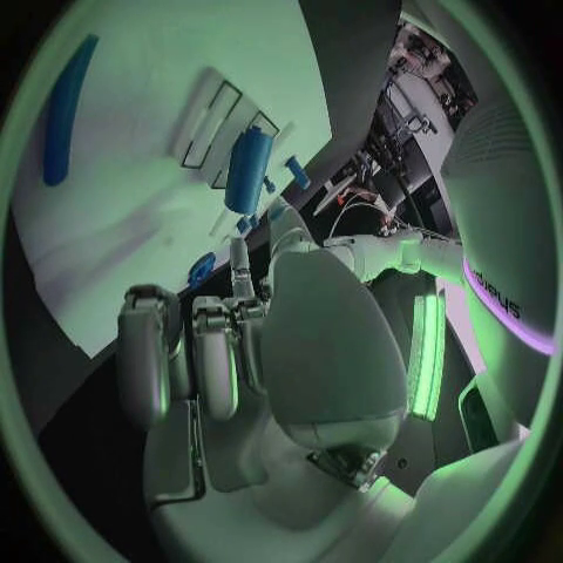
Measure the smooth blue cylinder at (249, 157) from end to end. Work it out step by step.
Real span ≈ 6.1 cm
Opposite edges: (236, 211), (257, 127)
Apparent span = √((257 - 236)² + (211 - 127)²) = 87 px
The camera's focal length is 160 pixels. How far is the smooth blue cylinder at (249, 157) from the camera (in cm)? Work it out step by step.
Depth = focal length × real span / apparent span = 160 × 6.1 / 87 = 11.2 cm
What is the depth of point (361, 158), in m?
1.014
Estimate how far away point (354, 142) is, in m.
0.393
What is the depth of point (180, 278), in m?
0.267
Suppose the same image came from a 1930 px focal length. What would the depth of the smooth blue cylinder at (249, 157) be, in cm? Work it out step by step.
Depth = focal length × real span / apparent span = 1930 × 6.1 / 87 = 135.3 cm
